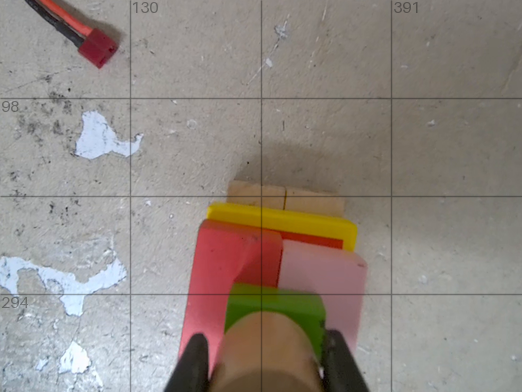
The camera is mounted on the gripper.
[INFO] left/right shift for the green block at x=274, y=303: right by 6 mm
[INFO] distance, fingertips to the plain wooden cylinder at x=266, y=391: 26 mm
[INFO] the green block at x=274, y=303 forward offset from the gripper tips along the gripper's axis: 15 mm
